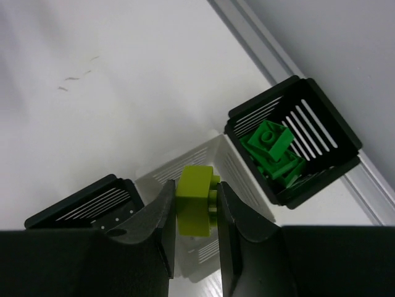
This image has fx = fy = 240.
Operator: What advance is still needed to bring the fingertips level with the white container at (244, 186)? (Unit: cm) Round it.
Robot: 3
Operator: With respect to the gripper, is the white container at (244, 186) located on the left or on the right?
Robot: right
